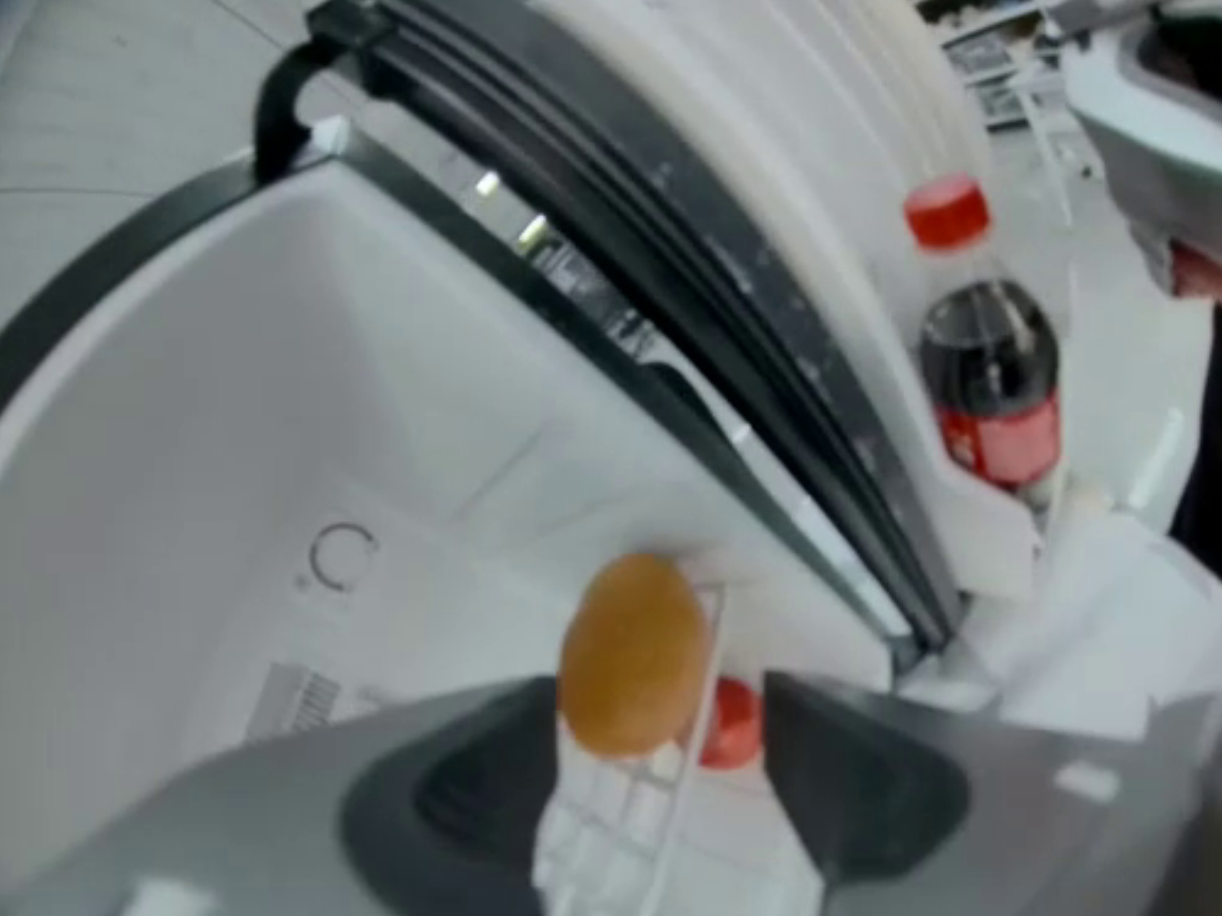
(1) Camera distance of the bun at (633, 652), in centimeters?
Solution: 13.8cm.
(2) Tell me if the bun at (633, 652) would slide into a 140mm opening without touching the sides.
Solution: Yes.
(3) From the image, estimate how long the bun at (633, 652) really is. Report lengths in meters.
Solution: 0.090m.
